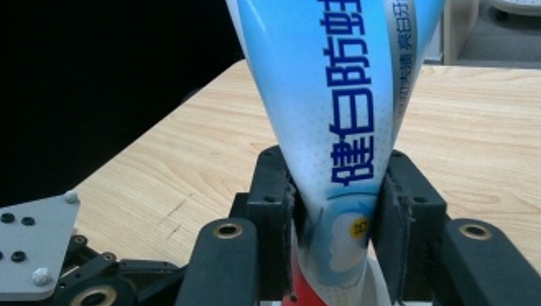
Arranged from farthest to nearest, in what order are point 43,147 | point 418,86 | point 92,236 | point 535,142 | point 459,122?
point 43,147 → point 418,86 → point 92,236 → point 459,122 → point 535,142

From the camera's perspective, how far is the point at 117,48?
138.8 cm

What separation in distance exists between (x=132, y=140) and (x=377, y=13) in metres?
1.59

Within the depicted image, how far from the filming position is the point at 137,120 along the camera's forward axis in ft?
5.06

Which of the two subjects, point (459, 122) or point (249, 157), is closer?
point (459, 122)

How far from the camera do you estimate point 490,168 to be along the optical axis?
0.842 feet

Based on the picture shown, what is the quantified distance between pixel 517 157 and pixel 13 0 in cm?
133.1

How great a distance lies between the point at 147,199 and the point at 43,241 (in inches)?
8.04

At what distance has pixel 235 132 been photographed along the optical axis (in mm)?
406

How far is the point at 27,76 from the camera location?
117.3 cm

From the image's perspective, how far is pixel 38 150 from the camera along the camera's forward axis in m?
1.26

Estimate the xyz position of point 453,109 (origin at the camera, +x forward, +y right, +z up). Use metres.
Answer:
(0.324, 0.173, 0.041)

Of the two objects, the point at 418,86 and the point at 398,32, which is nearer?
the point at 398,32

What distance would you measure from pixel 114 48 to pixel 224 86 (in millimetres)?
1048

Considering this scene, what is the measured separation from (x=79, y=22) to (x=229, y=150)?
1145 millimetres

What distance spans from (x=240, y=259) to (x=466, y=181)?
9.60 inches

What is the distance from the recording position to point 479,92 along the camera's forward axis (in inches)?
13.01

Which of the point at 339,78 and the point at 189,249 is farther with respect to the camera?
the point at 189,249

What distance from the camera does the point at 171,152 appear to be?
0.41 m

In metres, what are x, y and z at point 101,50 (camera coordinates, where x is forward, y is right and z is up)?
(1.339, -0.609, 0.373)

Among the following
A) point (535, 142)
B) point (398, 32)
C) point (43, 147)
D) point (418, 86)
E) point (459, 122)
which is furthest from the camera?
point (43, 147)

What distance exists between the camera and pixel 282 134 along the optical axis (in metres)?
0.08

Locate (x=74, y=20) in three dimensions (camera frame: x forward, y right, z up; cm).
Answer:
(123.9, -64.9, 44.3)
